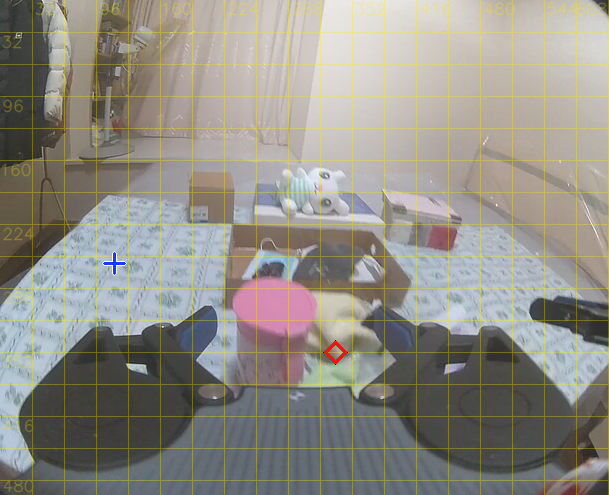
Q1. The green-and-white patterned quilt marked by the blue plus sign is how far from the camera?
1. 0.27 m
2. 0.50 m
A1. 2

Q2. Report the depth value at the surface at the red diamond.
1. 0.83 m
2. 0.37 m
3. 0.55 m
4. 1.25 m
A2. 2

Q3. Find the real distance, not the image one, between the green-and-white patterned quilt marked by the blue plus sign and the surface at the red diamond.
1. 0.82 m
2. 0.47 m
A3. 2

